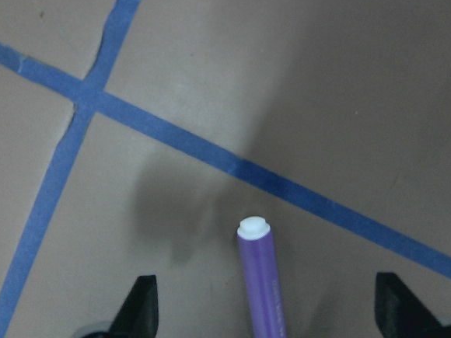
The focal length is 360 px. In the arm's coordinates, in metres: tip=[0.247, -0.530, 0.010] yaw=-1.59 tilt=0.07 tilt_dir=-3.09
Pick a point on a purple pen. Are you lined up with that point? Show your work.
Purple pen: pixel (255, 240)
Going straight down, the gripper lands at: (263, 280)
Gap right in the image ≈ -0.004 m
Gap up in the image ≈ 0.020 m
Image right, in the arm's axes = (cos(yaw), sin(yaw)) = (cos(-1.59), sin(-1.59)) = (-0.019, -1.000)
Image up, in the arm's axes = (-sin(yaw), cos(yaw)) = (1.000, -0.019)
Move = gap right × image right + gap up × image up = -0.004 × (-0.019, -1.000) + 0.020 × (1.000, -0.019) = (0.020, 0.004) m
Target = tip + move = (0.247, -0.530) + (0.020, 0.004) = (0.267, -0.526) m
Distance to move = √(0.020² + 0.004²) = 0.02040 m
Lined up (within 0.02 m)? 0.02040 ≥ 0.02, so no
